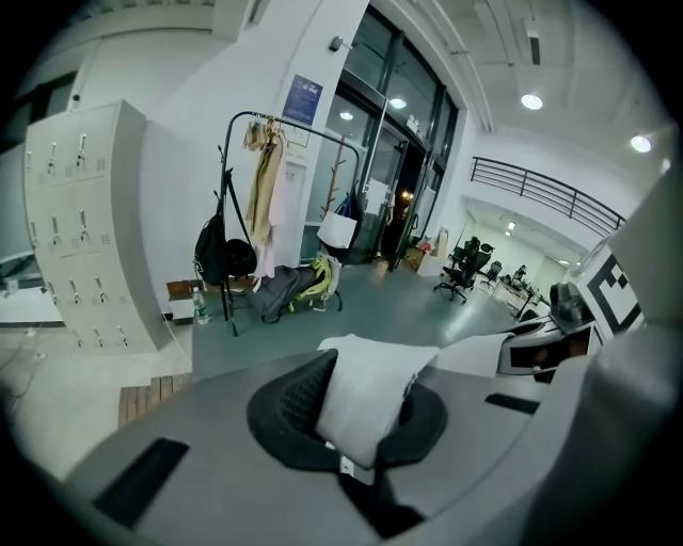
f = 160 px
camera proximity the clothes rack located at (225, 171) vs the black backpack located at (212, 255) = the clothes rack
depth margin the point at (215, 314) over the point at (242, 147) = 0.18m
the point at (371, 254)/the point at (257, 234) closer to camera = the point at (257, 234)
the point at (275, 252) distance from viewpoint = 1.75m
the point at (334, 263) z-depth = 1.57m
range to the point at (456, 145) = 2.89m
